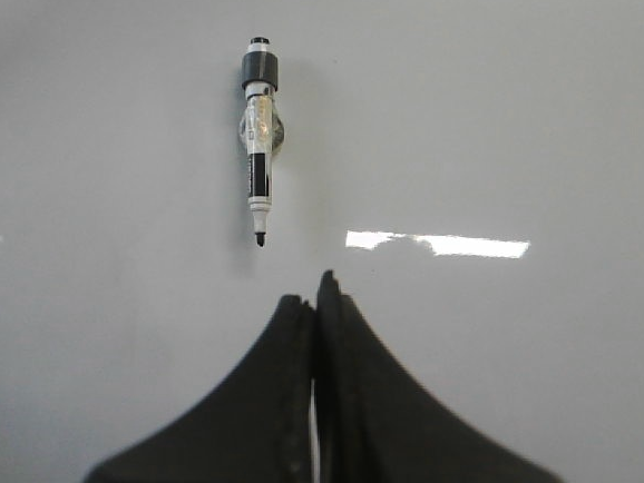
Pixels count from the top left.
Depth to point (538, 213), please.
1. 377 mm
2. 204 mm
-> 1
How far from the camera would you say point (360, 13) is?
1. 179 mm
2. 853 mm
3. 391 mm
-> 3
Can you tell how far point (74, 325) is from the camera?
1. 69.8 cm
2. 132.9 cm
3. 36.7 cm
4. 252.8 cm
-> 3
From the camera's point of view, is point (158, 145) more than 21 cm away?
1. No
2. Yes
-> 2
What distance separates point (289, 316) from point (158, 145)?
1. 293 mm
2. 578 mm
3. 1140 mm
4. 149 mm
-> 1
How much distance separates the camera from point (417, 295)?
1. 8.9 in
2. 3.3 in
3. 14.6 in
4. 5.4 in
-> 3
